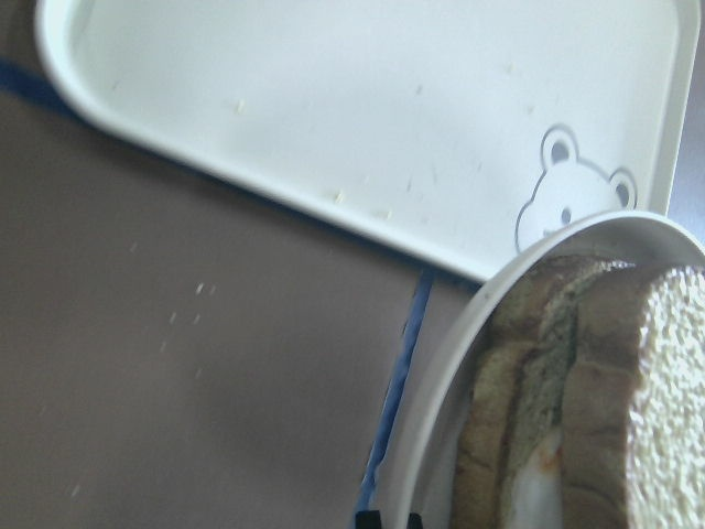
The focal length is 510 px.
Input: Depth estimate for pixel (496, 240), please.
Output: Approximately 295 millimetres.
Input: depth of pixel (412, 324)
Output: Approximately 269 millimetres.
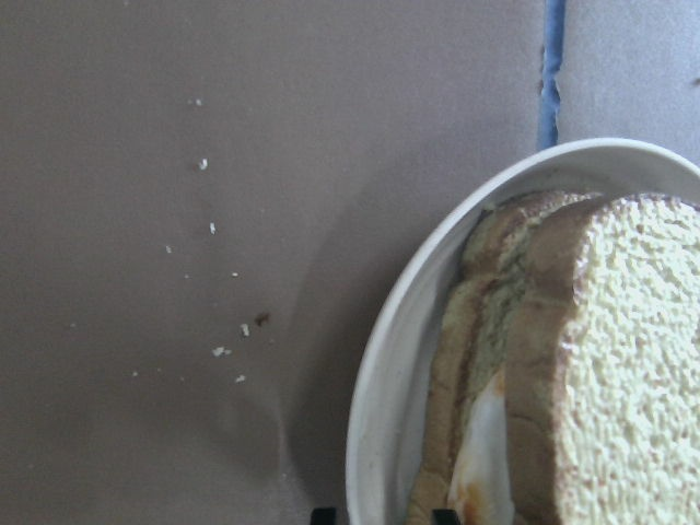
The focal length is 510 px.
Input: Depth estimate for pixel (245, 271), please.
Output: Approximately 162 millimetres.
Input: depth of pixel (384, 467)
Output: Approximately 171 millimetres.
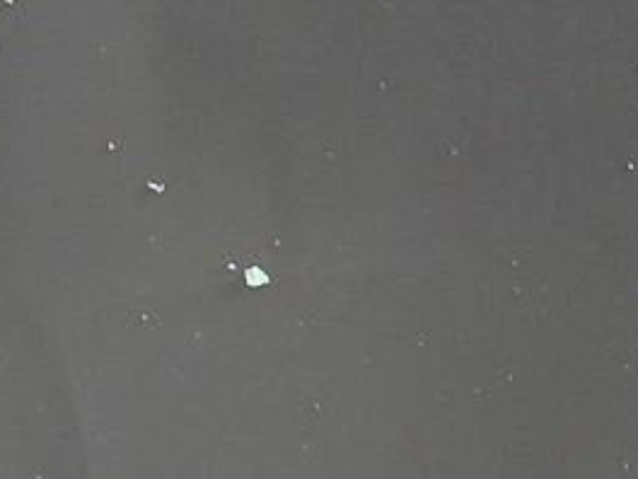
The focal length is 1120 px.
Input: Depth estimate for pixel (269, 78), please.
Output: Approximately 299 millimetres.
Input: depth of pixel (97, 443)
Output: Approximately 335 millimetres.
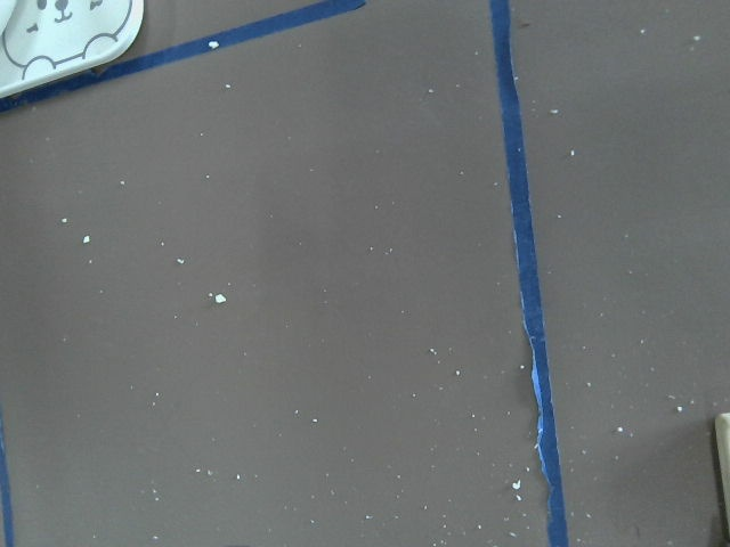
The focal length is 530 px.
Input: Depth estimate for pixel (411, 73), please.
Output: Approximately 293 millimetres.
Input: depth of pixel (607, 262)
Output: Approximately 266 millimetres.
